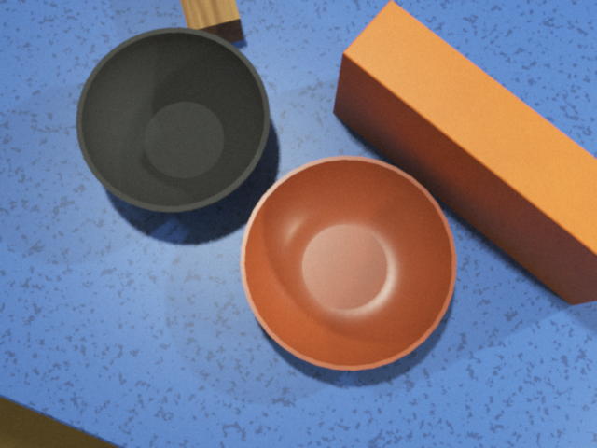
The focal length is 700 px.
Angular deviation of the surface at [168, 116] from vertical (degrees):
90°
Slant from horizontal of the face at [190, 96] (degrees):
42°
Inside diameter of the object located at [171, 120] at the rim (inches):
5.1 inches
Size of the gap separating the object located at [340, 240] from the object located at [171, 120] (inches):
0.7 inches
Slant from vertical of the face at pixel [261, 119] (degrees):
20°
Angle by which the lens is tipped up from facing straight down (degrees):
11°
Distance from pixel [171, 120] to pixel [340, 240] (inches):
6.4 inches
